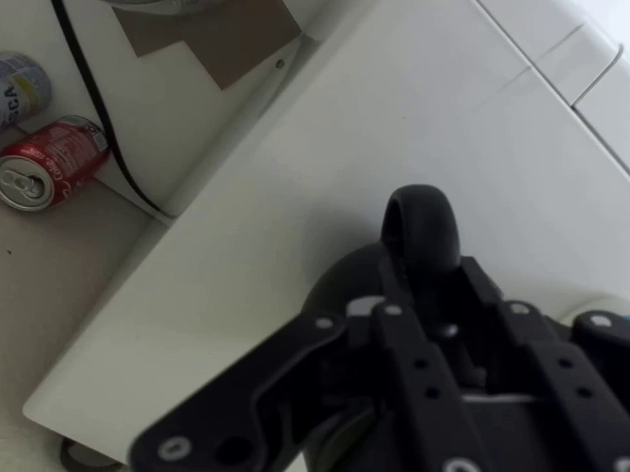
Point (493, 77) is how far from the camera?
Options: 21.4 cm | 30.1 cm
21.4 cm

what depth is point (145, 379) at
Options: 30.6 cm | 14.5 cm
30.6 cm

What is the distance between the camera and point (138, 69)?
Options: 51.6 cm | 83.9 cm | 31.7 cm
51.6 cm

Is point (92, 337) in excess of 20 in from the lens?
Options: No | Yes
No

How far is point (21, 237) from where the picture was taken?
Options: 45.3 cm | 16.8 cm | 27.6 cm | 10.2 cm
45.3 cm

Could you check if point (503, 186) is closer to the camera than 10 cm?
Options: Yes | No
No

